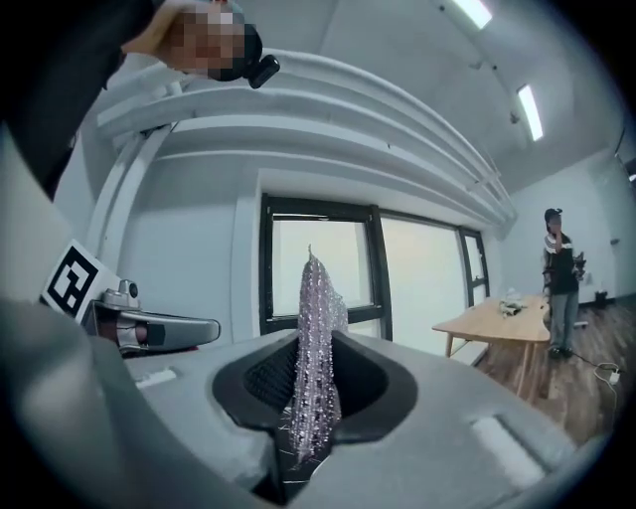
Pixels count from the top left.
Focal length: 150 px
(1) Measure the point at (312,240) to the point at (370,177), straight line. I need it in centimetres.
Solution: 63.0 centimetres
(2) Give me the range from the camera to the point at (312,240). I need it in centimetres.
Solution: 113.5 centimetres
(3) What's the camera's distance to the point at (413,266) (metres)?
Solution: 1.375 metres
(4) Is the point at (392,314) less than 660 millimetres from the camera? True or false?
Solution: false
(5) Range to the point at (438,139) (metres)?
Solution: 0.722 metres
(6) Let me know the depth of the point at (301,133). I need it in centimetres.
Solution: 76.9 centimetres
